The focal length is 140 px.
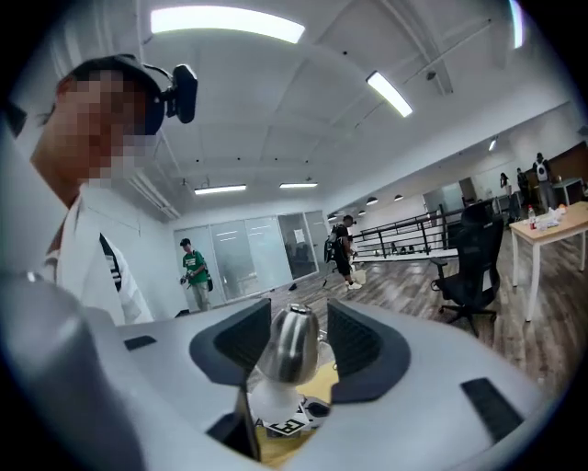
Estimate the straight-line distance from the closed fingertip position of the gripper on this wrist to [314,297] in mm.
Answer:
2980

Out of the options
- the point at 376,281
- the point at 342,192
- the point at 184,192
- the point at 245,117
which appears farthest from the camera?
the point at 342,192

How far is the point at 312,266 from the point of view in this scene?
4819 millimetres

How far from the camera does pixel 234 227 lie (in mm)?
4092

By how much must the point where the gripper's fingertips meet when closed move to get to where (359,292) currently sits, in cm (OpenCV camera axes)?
(122.4, 109.4, 228.7)

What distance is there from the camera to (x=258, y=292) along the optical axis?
395.5 cm

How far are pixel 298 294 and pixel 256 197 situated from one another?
330.7 centimetres

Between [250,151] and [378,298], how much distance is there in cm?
413.9

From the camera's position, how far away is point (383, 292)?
6.668ft

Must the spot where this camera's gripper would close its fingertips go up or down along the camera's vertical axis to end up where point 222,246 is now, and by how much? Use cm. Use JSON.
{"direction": "down", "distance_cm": 36.9}

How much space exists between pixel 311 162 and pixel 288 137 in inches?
54.58

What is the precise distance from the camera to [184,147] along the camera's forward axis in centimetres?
227.5

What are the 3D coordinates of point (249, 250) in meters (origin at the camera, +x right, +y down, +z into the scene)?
(-1.423, 0.578, 4.134)

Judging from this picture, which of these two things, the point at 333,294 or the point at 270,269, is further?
the point at 270,269

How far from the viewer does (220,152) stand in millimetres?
2830

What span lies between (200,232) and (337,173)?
4.864 metres

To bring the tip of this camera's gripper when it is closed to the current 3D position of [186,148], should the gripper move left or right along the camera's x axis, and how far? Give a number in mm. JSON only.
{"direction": "left", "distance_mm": 2410}

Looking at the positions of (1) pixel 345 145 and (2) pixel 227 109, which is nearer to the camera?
(2) pixel 227 109

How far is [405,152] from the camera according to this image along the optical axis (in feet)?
8.325

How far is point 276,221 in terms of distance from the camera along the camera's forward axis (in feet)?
15.304

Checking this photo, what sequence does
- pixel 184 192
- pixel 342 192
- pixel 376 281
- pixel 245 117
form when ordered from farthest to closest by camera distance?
pixel 342 192, pixel 184 192, pixel 376 281, pixel 245 117

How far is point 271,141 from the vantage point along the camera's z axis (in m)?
2.984

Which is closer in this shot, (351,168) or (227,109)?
(227,109)

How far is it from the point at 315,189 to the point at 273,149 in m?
2.694

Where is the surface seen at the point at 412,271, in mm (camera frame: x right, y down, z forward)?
(2429, 829, 2324)

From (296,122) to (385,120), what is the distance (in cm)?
217.1

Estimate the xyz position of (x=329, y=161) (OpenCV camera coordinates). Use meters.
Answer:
(1.114, -2.332, 4.257)
